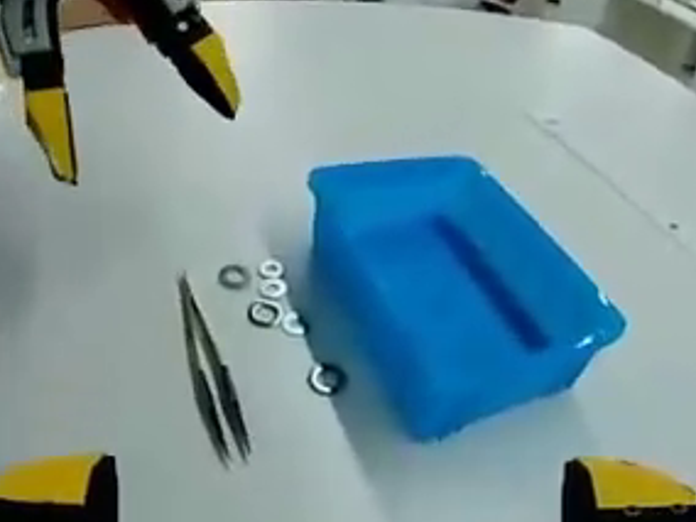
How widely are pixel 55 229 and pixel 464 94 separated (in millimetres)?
460

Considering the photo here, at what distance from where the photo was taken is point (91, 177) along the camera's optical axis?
356mm

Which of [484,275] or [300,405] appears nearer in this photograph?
[300,405]

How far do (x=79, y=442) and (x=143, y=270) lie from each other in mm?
119

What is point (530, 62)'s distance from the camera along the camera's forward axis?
28.92 inches

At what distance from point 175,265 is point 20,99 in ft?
1.047

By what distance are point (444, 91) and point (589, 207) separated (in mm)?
232

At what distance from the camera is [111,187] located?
0.351 meters

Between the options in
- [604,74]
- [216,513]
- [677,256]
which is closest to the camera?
[216,513]

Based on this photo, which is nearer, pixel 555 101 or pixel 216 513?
pixel 216 513

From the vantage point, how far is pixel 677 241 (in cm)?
40.8

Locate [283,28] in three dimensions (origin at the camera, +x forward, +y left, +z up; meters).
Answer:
(0.677, 0.092, 0.328)

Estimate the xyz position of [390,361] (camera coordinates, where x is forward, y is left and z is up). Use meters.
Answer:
(0.247, -0.021, -0.049)

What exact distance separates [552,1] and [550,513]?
409.6cm

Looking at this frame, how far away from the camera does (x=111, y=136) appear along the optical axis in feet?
1.330

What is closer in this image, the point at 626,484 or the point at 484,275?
the point at 626,484

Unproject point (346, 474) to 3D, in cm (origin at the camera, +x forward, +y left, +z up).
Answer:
(21.9, 0.1, -9.6)

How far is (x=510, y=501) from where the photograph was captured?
217mm

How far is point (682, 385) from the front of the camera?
11.03 inches

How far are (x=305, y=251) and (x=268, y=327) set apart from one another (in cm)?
6.9

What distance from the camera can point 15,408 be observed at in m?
0.210

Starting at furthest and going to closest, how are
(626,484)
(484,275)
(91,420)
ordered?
(484,275) > (91,420) > (626,484)

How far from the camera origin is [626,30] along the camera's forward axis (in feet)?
8.719
